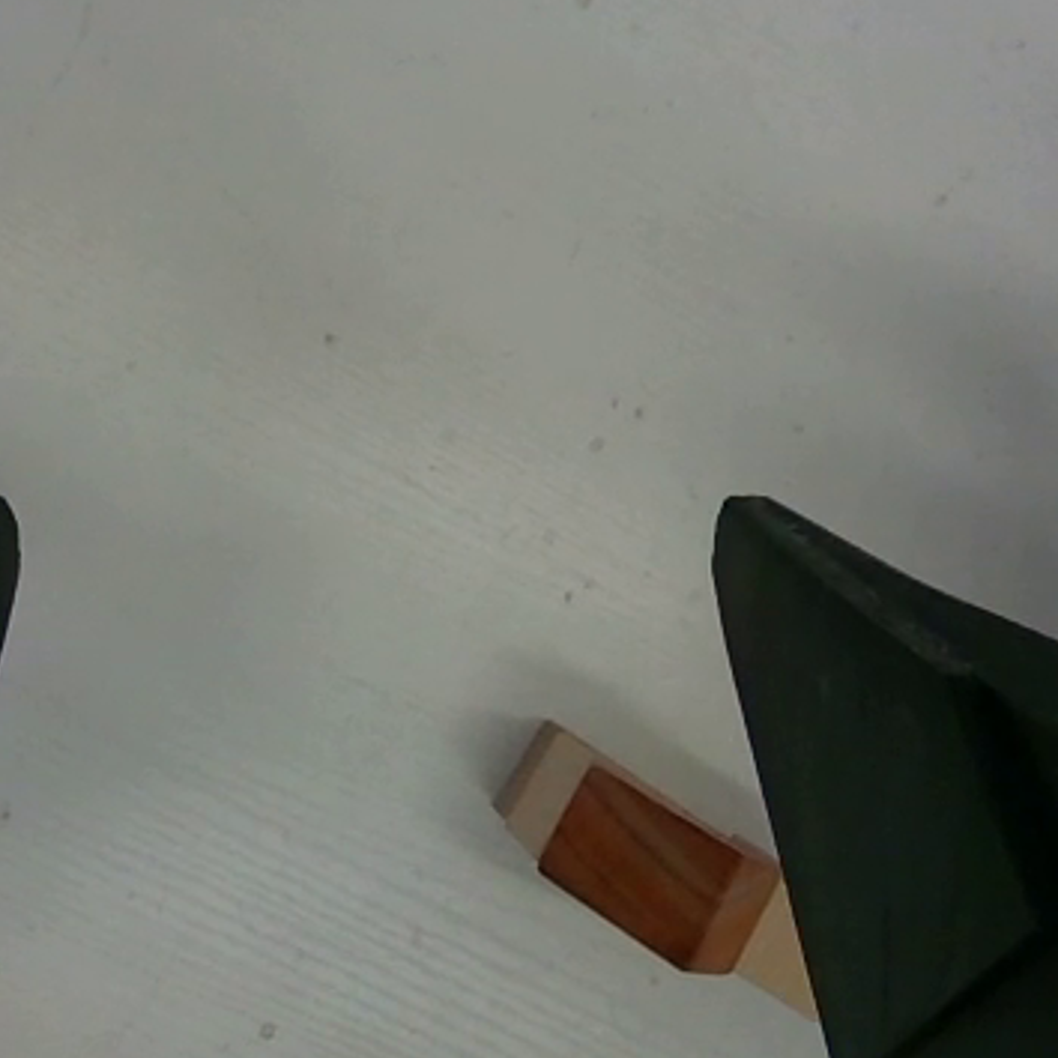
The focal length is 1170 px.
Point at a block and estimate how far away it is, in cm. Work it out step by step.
Location: (614, 841)
Endpoints: (598, 910), (668, 799)
Apparent size = sqrt((668 - 598)^2 + (910 - 799)^2) = 131 px
Physical size: about 3.2 cm
Distance = focal length * physical size / apparent size = 1170 * 3.2 / 131 = 28.6 cm
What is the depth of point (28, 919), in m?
0.306
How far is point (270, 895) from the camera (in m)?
0.319
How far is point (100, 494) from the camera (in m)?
0.319
